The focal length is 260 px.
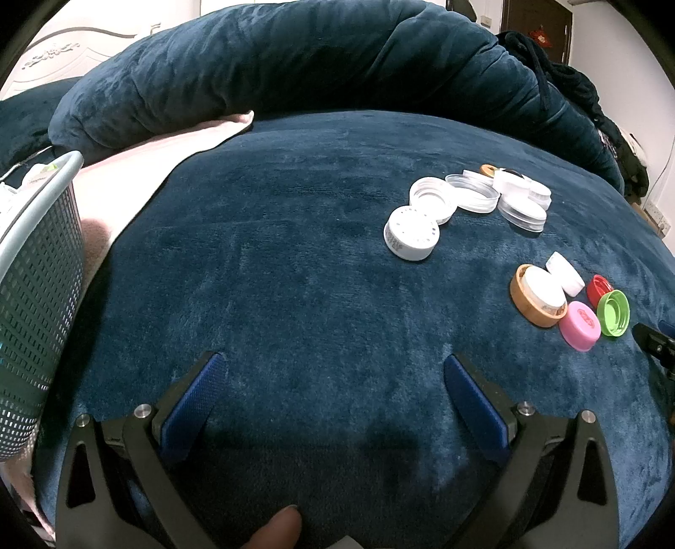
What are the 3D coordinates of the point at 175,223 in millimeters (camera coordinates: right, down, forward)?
(-102, -37, 139)

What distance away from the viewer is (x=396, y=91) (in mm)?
386

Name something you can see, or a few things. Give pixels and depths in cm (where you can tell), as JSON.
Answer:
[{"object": "pink cap", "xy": [579, 326]}, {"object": "green cap", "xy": [613, 313]}, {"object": "white cap", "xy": [565, 273]}, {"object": "wooden-rimmed lid", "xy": [536, 300], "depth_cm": 9.3}, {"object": "dark blue plush blanket", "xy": [295, 262], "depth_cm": 11.6}, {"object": "red cap", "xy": [598, 288]}]

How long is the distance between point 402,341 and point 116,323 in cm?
12.7

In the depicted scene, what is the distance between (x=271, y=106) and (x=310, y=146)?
244 mm

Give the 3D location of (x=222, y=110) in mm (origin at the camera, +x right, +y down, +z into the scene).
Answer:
(-213, -319, 375)

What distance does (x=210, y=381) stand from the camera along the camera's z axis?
0.075 m

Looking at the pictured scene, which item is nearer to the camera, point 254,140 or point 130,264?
point 130,264

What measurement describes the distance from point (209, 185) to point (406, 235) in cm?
15.2

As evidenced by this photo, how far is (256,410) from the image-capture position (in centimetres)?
7.2

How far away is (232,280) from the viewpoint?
10.8 cm

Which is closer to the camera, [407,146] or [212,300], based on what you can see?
[212,300]

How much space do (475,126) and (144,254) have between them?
24.44 inches

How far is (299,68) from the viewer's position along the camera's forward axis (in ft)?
1.056

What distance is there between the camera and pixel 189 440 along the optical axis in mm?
59

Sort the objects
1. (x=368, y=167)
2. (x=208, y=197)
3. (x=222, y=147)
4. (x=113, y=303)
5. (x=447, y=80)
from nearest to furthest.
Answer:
(x=113, y=303) → (x=208, y=197) → (x=368, y=167) → (x=222, y=147) → (x=447, y=80)

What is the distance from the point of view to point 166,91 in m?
0.288

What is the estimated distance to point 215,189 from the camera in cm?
16.8
